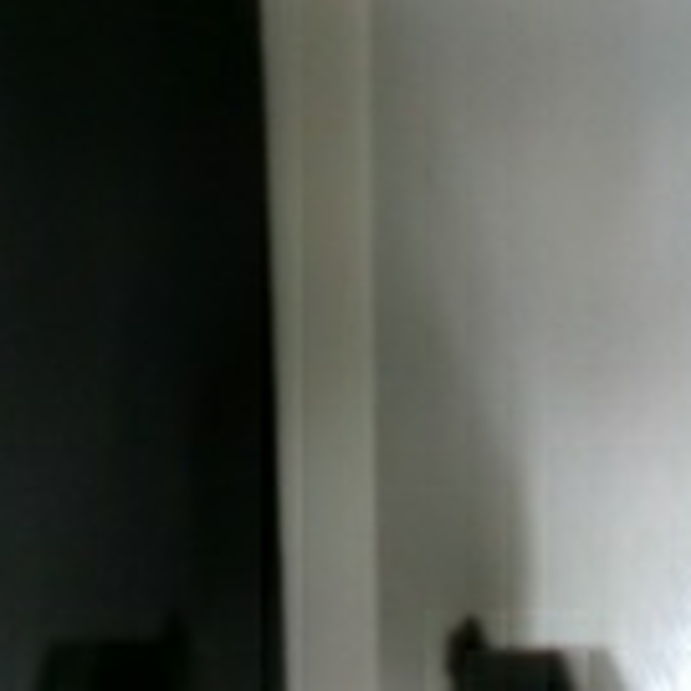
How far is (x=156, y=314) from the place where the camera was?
0.082 metres

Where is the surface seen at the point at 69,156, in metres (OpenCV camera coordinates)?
(-0.029, -0.011, 0.082)

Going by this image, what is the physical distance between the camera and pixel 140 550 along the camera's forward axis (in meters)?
0.088

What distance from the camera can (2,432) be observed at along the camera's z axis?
0.087m

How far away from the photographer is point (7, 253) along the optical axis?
0.083 m

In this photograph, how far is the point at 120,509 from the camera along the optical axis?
89 mm

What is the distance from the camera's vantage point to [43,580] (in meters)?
0.091

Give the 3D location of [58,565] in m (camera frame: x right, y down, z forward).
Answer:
(-0.033, 0.014, 0.091)

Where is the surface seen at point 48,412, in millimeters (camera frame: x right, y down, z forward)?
(-33, 4, 87)

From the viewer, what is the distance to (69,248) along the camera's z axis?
3.30 inches

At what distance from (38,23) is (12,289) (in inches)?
0.65

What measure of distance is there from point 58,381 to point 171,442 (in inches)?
0.55

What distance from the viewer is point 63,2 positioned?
7.9 centimetres

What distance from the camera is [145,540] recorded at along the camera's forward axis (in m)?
0.087
